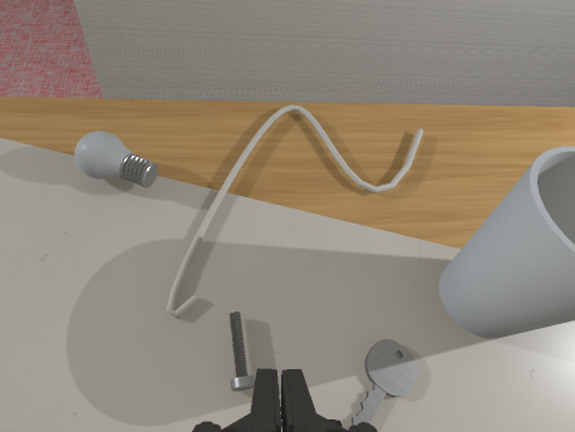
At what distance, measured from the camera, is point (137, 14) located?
53.8 centimetres

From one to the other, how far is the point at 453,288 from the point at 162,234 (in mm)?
168

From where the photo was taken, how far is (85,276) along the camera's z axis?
0.207 metres

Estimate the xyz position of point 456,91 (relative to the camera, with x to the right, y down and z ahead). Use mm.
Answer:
(334, -250, 764)

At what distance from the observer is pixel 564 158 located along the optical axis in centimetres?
17.5

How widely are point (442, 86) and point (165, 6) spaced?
1.741ft

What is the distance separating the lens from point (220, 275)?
22.0 centimetres

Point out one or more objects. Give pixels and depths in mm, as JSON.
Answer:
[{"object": "cup", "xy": [544, 265], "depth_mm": 157}, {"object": "key", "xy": [386, 376], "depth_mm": 203}, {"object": "bolt", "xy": [239, 356], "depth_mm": 193}, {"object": "bulb", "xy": [112, 160], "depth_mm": 220}]

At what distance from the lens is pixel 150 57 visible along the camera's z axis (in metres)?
0.603

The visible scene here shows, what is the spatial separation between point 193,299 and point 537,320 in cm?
16.5

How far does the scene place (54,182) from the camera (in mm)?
233

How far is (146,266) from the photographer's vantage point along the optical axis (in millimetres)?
215

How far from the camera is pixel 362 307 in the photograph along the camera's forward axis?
22.4cm

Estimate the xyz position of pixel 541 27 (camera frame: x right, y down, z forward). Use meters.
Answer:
(0.435, -0.325, 0.658)

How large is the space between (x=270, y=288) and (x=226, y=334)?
0.035 m
